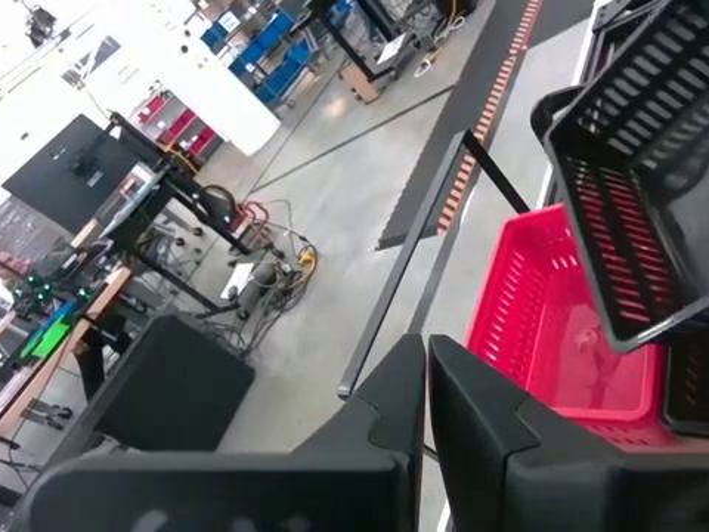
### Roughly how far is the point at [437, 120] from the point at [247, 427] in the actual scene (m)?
2.143 m

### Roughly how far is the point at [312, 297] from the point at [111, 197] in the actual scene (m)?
1.387 m

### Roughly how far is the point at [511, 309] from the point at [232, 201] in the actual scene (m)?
3.337 m

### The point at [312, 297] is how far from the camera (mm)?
2783 mm

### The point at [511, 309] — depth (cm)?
33.1 cm

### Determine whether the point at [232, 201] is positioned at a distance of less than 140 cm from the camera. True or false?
False

